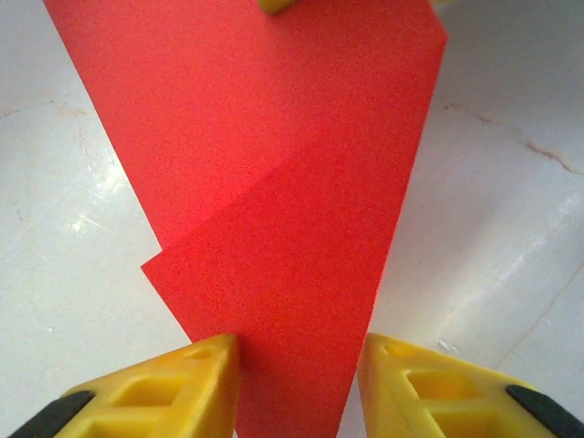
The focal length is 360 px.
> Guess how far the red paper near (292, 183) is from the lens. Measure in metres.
Close to 0.099 m.
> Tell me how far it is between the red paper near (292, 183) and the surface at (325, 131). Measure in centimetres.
My estimate is 1.7 cm.
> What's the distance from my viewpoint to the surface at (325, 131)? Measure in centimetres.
Close to 9.8 cm.
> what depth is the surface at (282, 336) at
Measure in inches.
3.8 in or so.
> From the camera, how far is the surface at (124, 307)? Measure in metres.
0.119 m.
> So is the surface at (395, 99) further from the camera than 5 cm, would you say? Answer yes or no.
yes
